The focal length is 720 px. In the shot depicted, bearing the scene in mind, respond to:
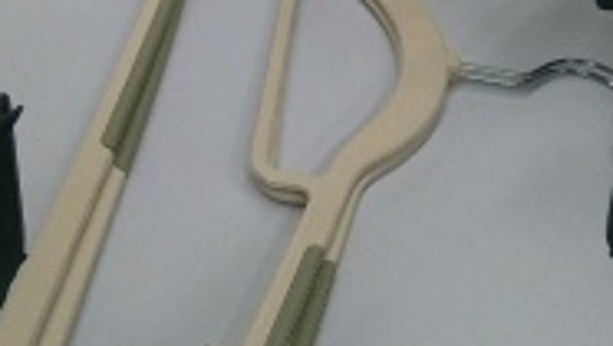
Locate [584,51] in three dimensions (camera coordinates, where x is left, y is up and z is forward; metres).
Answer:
(-0.122, 0.054, 0.322)

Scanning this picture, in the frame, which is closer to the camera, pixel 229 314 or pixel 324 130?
pixel 229 314

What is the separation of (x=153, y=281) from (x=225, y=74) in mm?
98

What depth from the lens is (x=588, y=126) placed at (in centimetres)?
28.9

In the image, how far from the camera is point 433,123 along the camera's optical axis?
276 millimetres

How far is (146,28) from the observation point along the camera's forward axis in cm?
28.9

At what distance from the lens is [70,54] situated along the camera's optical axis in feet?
0.91

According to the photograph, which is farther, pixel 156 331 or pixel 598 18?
pixel 598 18

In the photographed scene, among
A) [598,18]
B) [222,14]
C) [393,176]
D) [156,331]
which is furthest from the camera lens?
[598,18]

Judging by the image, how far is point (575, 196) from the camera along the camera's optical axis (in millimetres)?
264

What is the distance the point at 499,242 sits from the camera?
0.25 metres

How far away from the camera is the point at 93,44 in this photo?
0.28 m

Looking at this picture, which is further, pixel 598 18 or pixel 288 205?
pixel 598 18

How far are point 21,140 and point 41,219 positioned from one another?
0.04 metres

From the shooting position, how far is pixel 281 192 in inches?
9.63

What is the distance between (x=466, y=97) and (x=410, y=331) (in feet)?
0.36

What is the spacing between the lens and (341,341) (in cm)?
21.4

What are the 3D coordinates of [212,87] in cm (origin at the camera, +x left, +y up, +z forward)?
(3.7, 3.4, 27.6)

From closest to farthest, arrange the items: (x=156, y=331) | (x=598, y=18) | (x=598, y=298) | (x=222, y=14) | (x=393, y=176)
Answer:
(x=156, y=331) < (x=598, y=298) < (x=393, y=176) < (x=222, y=14) < (x=598, y=18)

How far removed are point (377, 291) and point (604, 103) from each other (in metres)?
0.14

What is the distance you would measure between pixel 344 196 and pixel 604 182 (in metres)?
0.10

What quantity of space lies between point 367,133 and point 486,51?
8.4 cm

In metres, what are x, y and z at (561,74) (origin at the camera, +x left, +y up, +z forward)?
(-0.107, 0.042, 0.310)
